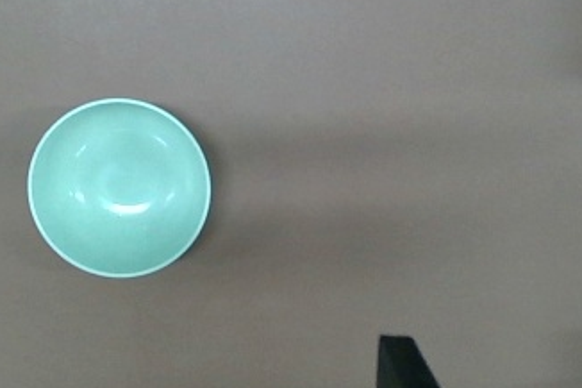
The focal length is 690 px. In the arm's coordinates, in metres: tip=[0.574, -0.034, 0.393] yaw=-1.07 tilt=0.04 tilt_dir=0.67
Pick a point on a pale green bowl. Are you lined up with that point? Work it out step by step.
Pale green bowl: at (120, 186)
Where the gripper would land: (211, 134)
Error right in the image ≈ -0.074 m
Error up in the image ≈ -0.042 m
Image right, in the arm's axes = (cos(yaw), sin(yaw)) = (cos(-1.07), sin(-1.07)) = (0.480, -0.877)
Image up, in the arm's axes = (-sin(yaw), cos(yaw)) = (0.877, 0.480)
Move = error right × image right + error up × image up = -0.074 × (0.480, -0.877) + (-0.042) × (0.877, 0.480) = (-0.072, 0.045) m
New position = tip + move = (0.574, -0.034) + (-0.072, 0.045) = (0.502, 0.011) m
Distance to move = √((-0.072)² + 0.045²) = 0.085 m
Lined up (within 0.02 m)? 0.085 ≥ 0.02, so no
